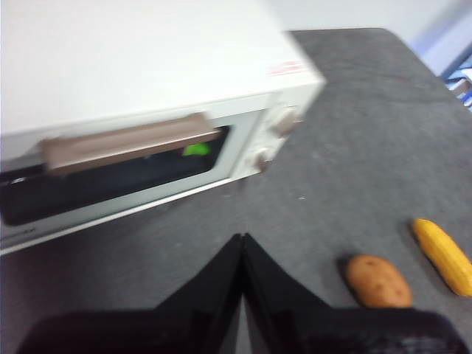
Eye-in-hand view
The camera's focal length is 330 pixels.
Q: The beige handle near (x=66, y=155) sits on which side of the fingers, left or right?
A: left
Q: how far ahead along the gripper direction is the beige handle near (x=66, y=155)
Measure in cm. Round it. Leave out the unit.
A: 13
